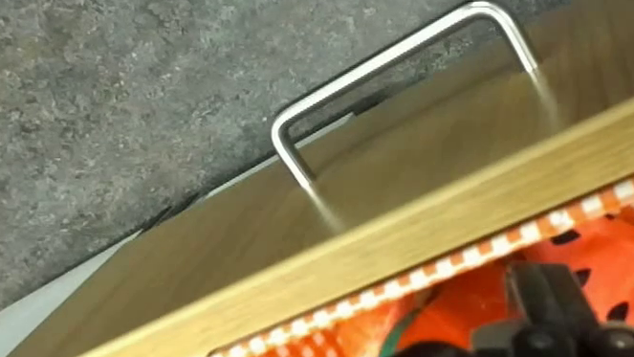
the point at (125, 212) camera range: 1.37m
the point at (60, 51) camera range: 1.26m
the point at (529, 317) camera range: 0.13m
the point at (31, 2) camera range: 1.23m
